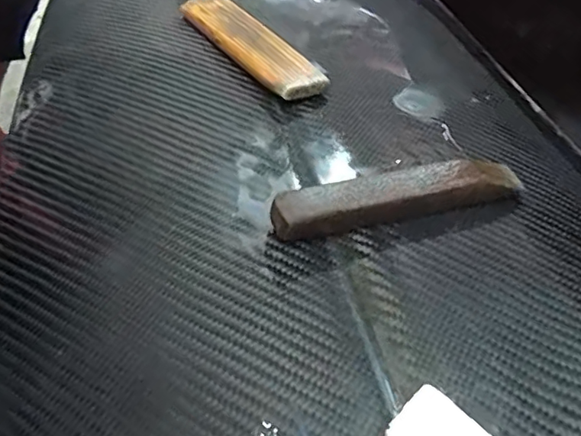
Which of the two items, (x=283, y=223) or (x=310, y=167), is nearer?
(x=283, y=223)

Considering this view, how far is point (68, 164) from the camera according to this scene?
0.408 m

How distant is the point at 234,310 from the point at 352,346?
0.080 meters

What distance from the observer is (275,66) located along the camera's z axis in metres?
0.337

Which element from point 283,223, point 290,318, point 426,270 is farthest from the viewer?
point 426,270

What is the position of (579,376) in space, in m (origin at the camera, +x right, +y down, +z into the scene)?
(0.180, 0.099, 0.327)

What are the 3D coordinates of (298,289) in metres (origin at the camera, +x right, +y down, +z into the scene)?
(0.005, 0.045, 0.335)

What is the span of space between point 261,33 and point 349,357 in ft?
0.745

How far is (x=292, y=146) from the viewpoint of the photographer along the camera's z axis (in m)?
0.305

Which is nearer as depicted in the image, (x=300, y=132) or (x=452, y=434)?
(x=452, y=434)

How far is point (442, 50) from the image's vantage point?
1.382 ft

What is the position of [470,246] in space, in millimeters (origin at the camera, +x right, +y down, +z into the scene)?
(123, 19, 359)

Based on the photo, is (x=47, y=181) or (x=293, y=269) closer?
(x=293, y=269)

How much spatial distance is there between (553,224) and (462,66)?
145mm

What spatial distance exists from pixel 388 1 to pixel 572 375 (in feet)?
1.118

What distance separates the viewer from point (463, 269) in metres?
0.360

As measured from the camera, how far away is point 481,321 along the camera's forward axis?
352 millimetres

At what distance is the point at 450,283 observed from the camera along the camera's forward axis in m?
0.361

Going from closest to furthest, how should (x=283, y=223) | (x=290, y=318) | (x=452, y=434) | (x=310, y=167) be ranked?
(x=452, y=434), (x=283, y=223), (x=310, y=167), (x=290, y=318)

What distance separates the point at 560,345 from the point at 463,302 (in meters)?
0.064

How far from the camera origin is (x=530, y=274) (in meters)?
0.345

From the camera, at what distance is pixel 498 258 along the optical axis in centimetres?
35.2

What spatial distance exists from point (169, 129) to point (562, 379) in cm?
31.9
